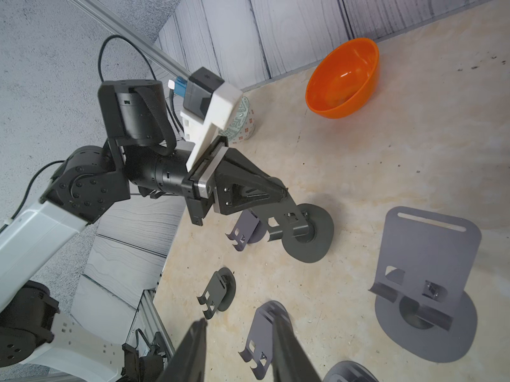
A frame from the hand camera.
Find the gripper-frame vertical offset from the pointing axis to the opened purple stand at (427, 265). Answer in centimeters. 3 centimeters down.
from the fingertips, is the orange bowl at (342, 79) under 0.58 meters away Yes.
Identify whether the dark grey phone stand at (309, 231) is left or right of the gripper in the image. Right.
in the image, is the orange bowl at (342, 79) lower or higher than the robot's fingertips Higher.
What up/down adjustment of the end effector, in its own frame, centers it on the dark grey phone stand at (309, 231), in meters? 0.08 meters down.
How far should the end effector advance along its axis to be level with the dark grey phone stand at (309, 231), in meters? Approximately 0.18 meters.
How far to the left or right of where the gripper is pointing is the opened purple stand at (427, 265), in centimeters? 15 centimeters right.
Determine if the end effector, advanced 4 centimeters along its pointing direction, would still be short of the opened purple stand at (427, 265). Yes.
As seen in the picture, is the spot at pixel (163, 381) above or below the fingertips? Below.
